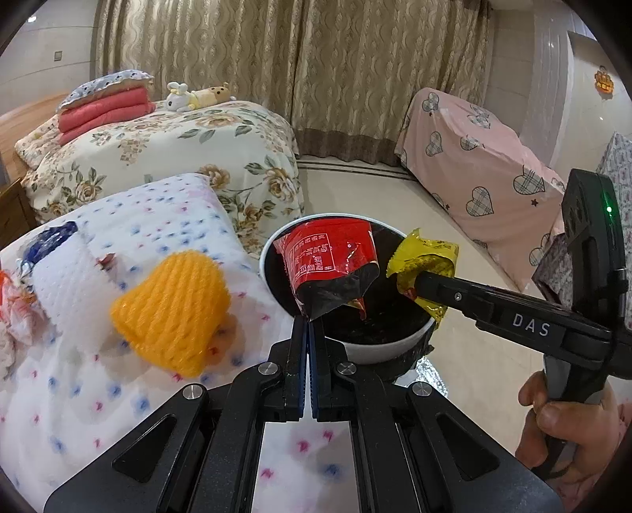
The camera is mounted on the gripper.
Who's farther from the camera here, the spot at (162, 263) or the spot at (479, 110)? The more distant is the spot at (479, 110).
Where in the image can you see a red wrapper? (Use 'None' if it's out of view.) (330, 272)
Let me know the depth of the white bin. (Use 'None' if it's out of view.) Maybe 181 mm.
